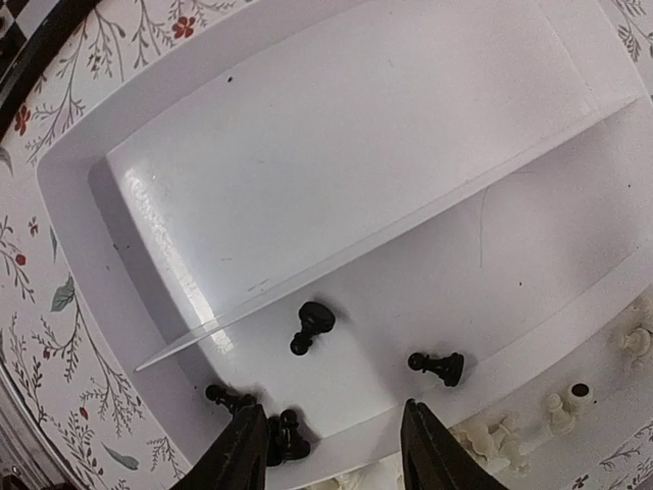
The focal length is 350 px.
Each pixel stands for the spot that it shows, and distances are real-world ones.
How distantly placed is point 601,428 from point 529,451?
0.05 meters

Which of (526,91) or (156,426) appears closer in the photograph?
(526,91)

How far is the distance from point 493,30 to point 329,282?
5.79 inches

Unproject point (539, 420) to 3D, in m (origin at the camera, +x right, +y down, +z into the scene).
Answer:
(0.116, 0.097, 0.149)

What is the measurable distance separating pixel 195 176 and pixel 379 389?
12.9 cm

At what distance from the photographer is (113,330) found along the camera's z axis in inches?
4.93

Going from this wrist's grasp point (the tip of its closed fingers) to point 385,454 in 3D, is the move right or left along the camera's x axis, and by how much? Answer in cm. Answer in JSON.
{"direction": "right", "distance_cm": 2.4}

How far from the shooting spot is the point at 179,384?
147mm

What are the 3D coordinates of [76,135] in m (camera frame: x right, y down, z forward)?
(-0.108, -0.046, 0.117)

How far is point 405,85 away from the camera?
141 mm

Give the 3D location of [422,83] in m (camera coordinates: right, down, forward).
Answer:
(0.042, -0.071, 0.140)

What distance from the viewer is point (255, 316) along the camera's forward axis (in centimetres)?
15.1

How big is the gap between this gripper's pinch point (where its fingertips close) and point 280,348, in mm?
63

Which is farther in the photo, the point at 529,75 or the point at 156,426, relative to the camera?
the point at 156,426

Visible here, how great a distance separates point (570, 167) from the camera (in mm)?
140

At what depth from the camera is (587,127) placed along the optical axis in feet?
0.45

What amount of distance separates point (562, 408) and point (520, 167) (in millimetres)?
134

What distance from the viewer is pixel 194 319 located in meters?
0.15

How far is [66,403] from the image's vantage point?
0.536 ft

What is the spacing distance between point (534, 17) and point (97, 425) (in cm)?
34.5

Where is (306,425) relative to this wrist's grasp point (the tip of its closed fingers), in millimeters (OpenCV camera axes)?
(-12, 37, 61)

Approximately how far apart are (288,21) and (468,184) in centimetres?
10.7

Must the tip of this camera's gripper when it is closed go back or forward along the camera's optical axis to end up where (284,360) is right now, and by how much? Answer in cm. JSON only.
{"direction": "forward", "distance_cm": 5.9}

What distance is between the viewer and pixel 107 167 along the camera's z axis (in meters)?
0.15
